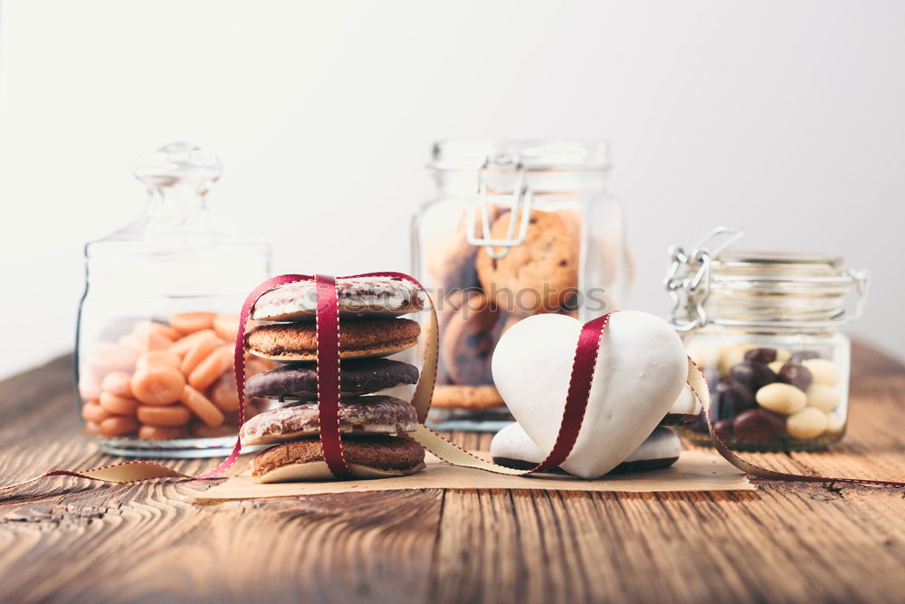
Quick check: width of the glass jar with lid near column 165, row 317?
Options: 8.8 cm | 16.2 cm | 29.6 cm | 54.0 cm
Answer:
8.8 cm
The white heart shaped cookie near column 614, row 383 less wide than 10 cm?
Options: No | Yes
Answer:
Yes
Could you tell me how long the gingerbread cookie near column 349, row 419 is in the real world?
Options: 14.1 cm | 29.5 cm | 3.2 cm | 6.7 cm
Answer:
6.7 cm
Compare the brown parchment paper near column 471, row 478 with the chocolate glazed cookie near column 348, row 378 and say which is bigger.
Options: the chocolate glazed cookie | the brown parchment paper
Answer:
the brown parchment paper
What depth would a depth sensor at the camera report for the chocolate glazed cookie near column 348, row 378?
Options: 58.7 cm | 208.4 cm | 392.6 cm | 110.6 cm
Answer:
58.7 cm
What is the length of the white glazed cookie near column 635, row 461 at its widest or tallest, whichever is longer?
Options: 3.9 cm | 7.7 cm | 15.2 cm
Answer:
7.7 cm
